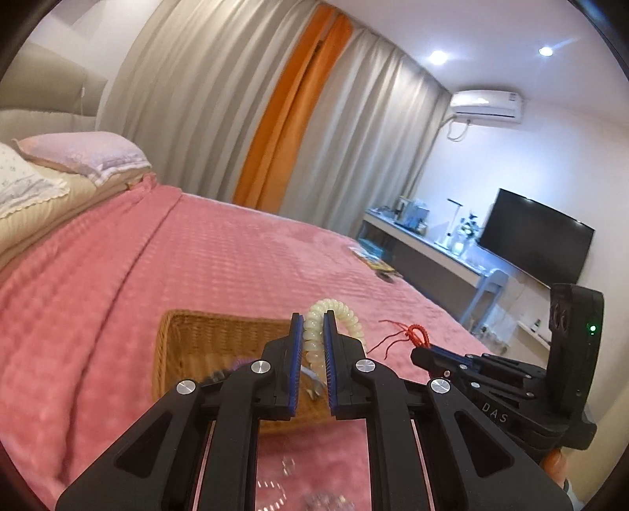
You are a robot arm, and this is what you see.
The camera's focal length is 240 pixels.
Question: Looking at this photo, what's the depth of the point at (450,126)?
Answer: 2.11 m

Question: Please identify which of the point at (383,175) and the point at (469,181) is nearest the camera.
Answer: The point at (469,181)

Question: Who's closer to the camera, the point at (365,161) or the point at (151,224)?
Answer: The point at (151,224)

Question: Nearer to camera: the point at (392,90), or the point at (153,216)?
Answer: The point at (153,216)

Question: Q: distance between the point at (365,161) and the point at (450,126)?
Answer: 1.18 m

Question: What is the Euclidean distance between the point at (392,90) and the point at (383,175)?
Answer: 0.93 m

